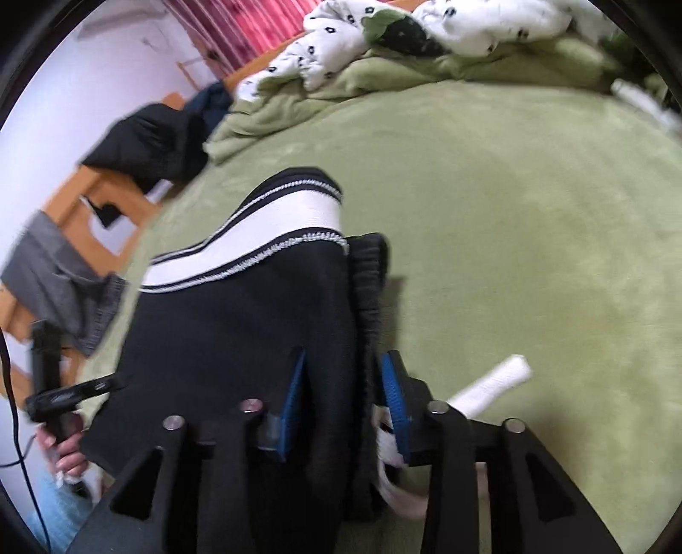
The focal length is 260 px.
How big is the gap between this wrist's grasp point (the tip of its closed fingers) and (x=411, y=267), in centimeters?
8.0

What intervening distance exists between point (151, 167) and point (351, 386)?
0.95m

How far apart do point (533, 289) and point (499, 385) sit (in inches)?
2.40

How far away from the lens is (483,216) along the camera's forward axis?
0.17 meters

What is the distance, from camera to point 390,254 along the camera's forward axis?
188mm

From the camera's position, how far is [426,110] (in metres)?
0.32

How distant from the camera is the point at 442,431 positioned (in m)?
0.07

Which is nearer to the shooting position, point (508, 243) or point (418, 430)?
point (418, 430)

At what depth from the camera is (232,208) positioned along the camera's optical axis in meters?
0.39

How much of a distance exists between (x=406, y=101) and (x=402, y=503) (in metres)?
0.53

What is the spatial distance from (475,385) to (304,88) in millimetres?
711

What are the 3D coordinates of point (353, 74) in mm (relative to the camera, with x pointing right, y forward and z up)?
(16, 443, 486)

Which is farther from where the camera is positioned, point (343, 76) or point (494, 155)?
point (343, 76)

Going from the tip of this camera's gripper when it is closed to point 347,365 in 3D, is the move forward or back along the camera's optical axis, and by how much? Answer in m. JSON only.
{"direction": "back", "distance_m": 0.022}

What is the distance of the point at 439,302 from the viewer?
0.492 feet

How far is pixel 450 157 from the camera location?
22.8 cm

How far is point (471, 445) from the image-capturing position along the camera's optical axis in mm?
57

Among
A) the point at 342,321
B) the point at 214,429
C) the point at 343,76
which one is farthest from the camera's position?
the point at 343,76

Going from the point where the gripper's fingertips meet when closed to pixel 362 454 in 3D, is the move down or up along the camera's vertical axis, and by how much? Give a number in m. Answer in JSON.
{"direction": "down", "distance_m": 0.031}

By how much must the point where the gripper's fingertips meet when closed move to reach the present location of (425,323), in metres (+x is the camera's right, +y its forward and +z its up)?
(0.044, 0.017, 0.018)

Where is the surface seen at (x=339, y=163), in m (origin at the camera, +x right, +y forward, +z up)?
(-0.009, 0.312, 0.165)

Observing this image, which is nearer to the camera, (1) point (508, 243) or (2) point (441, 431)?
(2) point (441, 431)

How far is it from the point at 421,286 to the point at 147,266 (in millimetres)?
603

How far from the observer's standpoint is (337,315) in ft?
0.37

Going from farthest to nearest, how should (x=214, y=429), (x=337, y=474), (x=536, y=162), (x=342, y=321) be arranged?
(x=536, y=162) > (x=342, y=321) > (x=337, y=474) > (x=214, y=429)

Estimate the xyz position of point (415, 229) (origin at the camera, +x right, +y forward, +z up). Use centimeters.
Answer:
(5.3, 19.2, 4.7)

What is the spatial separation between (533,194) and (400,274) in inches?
5.17
